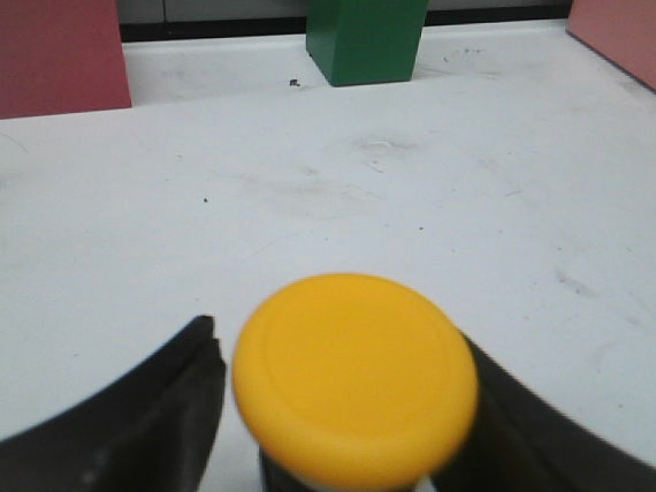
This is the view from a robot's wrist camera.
Prompt: Which has more distance from the camera: the spot at 147,235 or the spot at 442,345?
Response: The spot at 147,235

Prompt: Straight-line distance, the spot at 147,235 to the spot at 442,345?
Response: Approximately 14.5 cm

Prompt: Camera distance of the spot at 447,81?
Response: Approximately 32.4 cm

Prompt: Out of the spot at 502,483 and the spot at 626,228, which one is the farther away?
Response: The spot at 626,228

Prompt: When you look at this photo, can you tell me which of the two, the spot at 138,14 or the spot at 2,171, is positioned farther away from the camera that took it?
Response: The spot at 138,14

